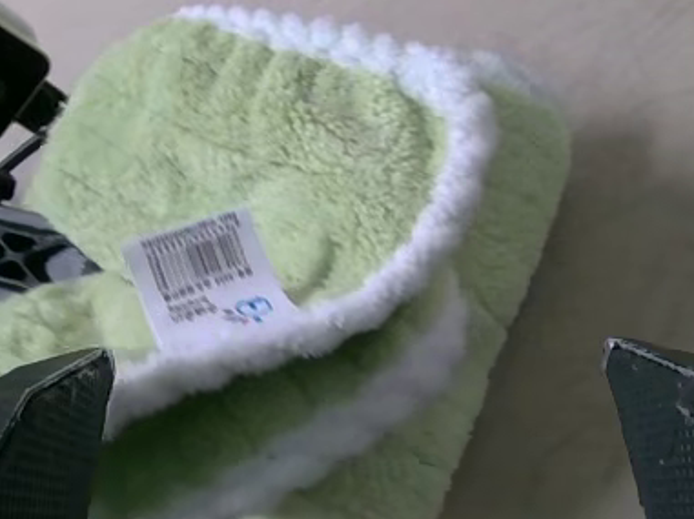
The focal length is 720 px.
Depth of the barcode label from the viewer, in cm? 14 centimetres
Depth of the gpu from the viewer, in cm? I can't spot any gpu.
